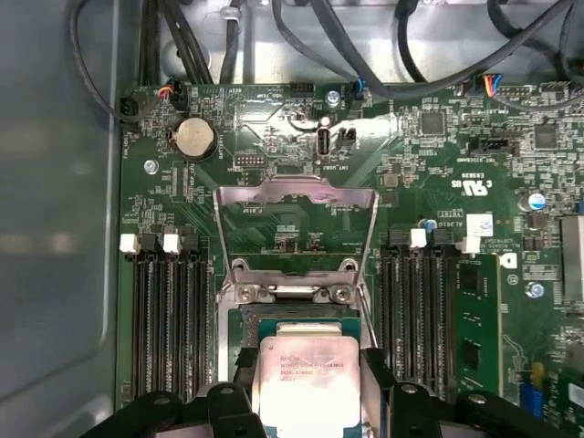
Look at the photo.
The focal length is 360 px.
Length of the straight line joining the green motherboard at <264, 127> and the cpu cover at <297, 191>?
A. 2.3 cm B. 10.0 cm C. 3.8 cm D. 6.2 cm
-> C.
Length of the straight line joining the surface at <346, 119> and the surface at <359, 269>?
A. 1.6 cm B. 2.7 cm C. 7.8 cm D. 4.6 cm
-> C.
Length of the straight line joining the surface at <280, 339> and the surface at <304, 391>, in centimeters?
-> 2.4 cm
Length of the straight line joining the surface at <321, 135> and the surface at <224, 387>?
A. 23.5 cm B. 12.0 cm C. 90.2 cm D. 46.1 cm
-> B.
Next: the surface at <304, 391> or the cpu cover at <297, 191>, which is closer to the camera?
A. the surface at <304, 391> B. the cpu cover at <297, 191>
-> A.
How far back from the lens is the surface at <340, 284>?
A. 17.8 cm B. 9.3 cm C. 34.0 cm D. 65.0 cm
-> A.
